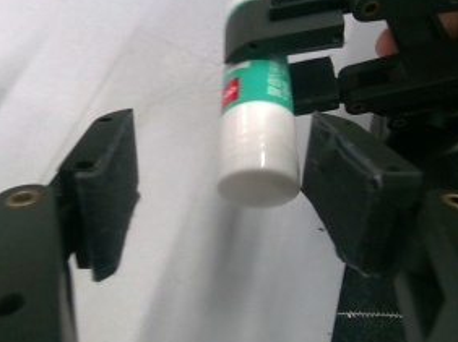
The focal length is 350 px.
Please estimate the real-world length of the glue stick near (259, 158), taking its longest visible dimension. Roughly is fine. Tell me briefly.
50 mm or so.
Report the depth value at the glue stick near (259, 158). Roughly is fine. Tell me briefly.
Somewhere near 102 mm.
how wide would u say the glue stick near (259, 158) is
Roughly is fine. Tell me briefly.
23 mm wide.
